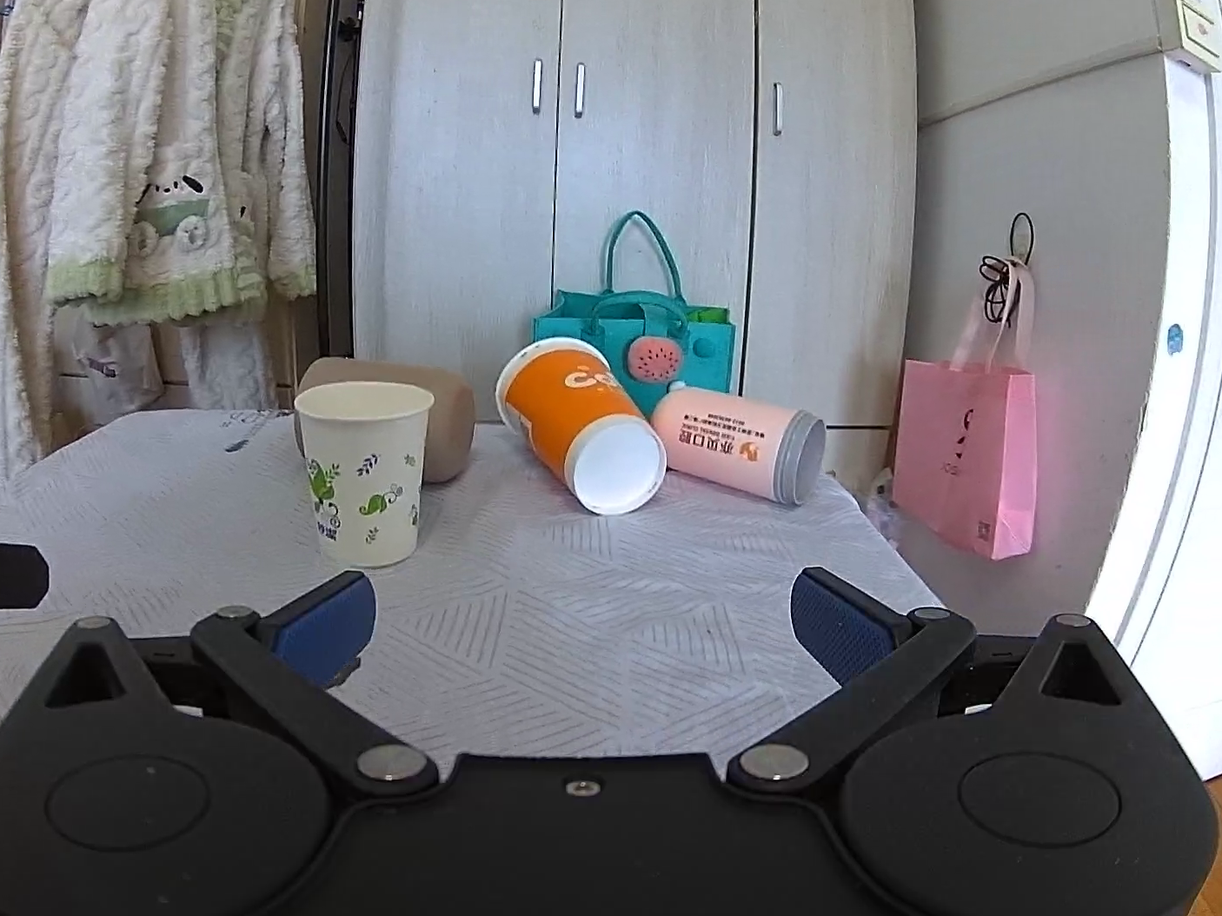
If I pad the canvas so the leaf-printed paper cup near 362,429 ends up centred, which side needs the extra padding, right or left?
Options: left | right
left
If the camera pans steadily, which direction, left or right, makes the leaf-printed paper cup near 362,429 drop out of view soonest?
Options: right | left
right
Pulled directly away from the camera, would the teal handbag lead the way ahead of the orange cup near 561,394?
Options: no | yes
yes
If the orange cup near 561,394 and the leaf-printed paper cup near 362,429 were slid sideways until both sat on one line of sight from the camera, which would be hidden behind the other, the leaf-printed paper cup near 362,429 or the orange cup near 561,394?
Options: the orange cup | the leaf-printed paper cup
the orange cup
